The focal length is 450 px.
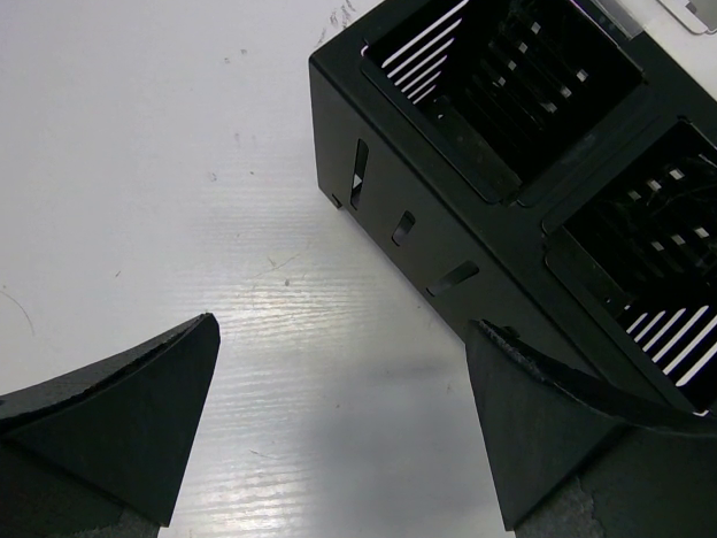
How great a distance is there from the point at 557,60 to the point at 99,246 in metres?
0.267

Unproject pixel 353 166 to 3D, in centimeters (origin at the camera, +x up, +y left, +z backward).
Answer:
(4.5, 0.2, -19.9)

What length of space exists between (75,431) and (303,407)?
0.643 feet

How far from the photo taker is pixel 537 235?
6.03 inches

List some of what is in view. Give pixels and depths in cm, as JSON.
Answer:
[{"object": "black caddy", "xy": [452, 213], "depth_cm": 15.4}]

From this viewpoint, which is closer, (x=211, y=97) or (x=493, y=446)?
(x=493, y=446)

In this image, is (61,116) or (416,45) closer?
(416,45)

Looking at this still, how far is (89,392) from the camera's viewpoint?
0.083m

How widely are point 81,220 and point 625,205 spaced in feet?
1.003

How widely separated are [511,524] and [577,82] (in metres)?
0.173

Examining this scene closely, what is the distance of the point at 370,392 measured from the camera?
0.878 feet

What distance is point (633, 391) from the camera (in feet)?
0.481

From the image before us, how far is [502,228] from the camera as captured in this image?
0.153 metres

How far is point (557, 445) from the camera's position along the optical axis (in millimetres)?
82

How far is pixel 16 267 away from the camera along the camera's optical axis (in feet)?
0.876

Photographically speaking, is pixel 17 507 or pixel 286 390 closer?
pixel 17 507

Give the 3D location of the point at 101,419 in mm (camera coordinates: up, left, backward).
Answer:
(-28, 48, -84)

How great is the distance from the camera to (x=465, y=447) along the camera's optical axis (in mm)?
266
